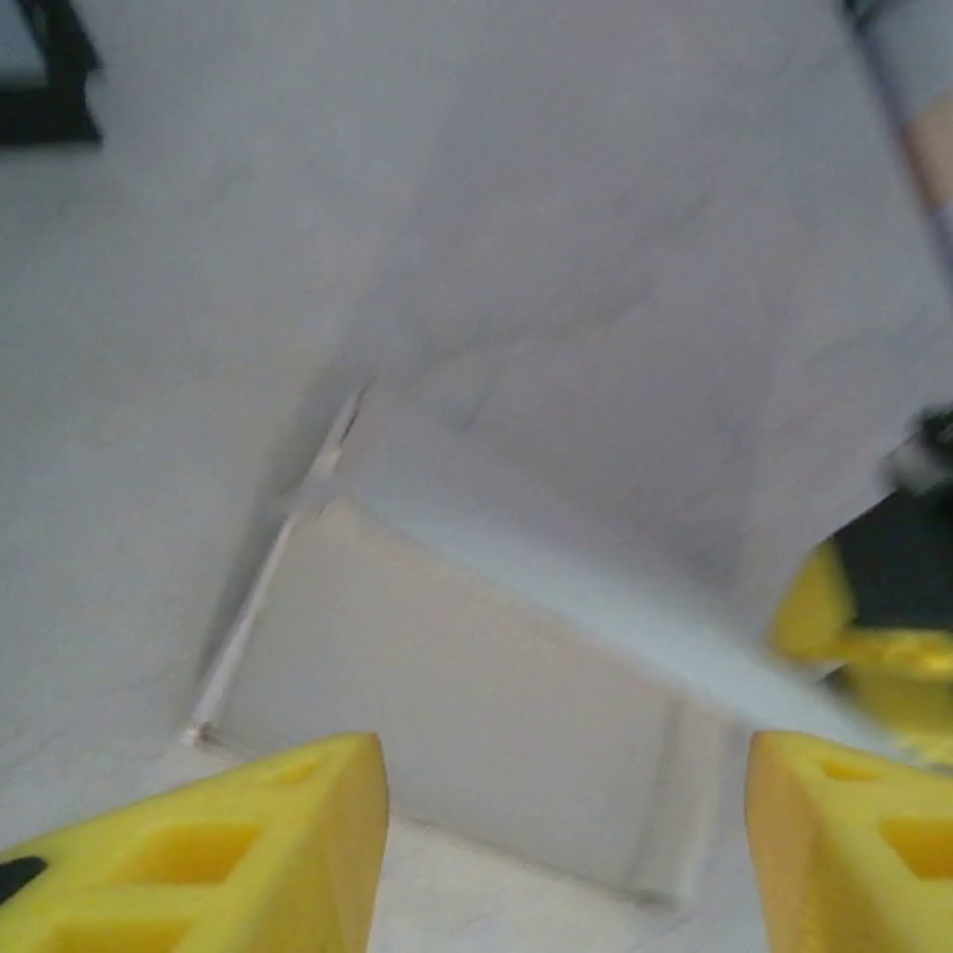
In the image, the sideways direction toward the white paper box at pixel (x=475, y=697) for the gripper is left.
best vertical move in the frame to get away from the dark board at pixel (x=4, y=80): down
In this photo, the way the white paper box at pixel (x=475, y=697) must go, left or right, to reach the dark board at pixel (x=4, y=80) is left.
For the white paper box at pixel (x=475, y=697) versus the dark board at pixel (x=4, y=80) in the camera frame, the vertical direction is down.
